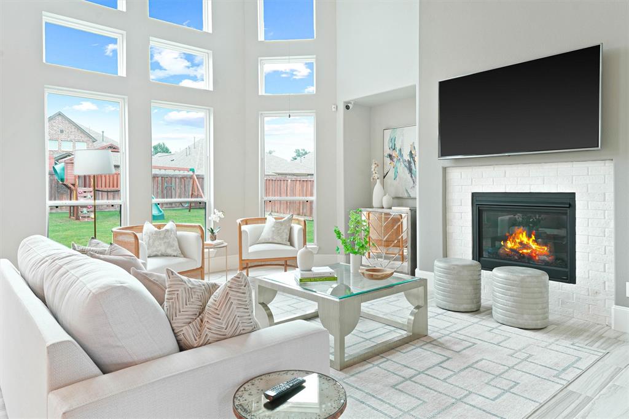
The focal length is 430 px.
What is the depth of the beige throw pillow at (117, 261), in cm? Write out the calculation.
Opposite edges: (86, 254), (144, 269)
Physical size parallel to the image plane ≈ 31.9 cm
Size in the image = √((144 − 86)² + (269 − 254)²) = 60 px
Depth = focal length × physical size ÷ size in the image = 430 × 31.9 ÷ 60 = 228.6 cm
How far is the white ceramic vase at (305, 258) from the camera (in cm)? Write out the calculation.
Opposite edges: (305, 245), (305, 271)
Physical size parallel to the image plane ≈ 21.0 cm
Size in the image = 271 − 245 = 26 px
Depth = focal length × physical size ÷ size in the image = 430 × 21.0 ÷ 26 = 347.3 cm
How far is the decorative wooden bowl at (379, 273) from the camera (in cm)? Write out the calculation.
Opposite edges: (360, 272), (394, 272)
Physical size parallel to the image plane ≈ 26.6 cm
Size in the image = 394 − 360 = 34 px
Depth = focal length × physical size ÷ size in the image = 430 × 26.6 ÷ 34 = 336.4 cm
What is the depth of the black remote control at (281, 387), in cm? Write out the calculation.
Opposite edges: (264, 398), (305, 379)
Physical size parallel to the image plane ≈ 14.1 cm
Size in the image = √((305 − 264)² + (398 − 379)²) = 45 px
Depth = focal length × physical size ÷ size in the image = 430 × 14.1 ÷ 45 = 134.7 cm
